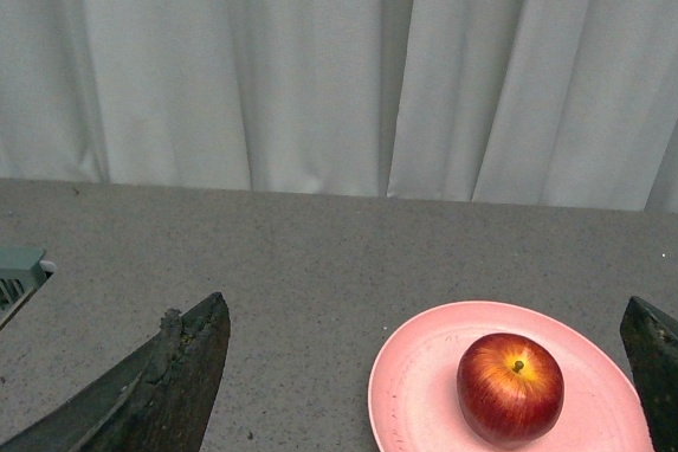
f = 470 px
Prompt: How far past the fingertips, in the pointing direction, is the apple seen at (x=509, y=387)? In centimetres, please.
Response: Looks like 15.4 cm.

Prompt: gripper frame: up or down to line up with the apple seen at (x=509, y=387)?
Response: Move down.

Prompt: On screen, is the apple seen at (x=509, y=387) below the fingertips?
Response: Yes.

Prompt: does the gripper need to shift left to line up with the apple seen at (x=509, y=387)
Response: no

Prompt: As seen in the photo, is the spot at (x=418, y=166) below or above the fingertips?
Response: In the photo, the spot at (x=418, y=166) is above the fingertips.

